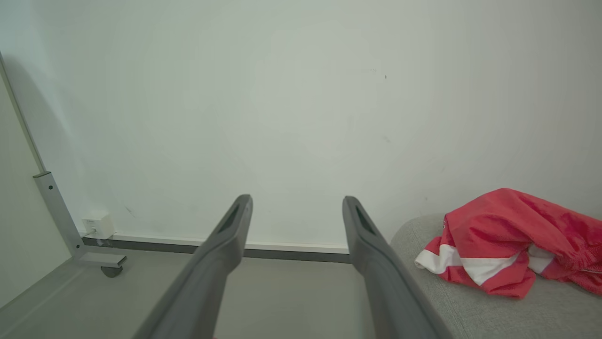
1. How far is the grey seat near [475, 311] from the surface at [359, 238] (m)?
0.287 metres.
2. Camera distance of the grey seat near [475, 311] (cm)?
26.5 centimetres.
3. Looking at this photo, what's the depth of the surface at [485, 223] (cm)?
28.5 centimetres.
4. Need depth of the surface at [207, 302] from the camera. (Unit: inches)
2.6 inches.
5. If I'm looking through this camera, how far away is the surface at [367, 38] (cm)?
52.7 centimetres.
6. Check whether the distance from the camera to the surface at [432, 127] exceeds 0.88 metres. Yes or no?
No.
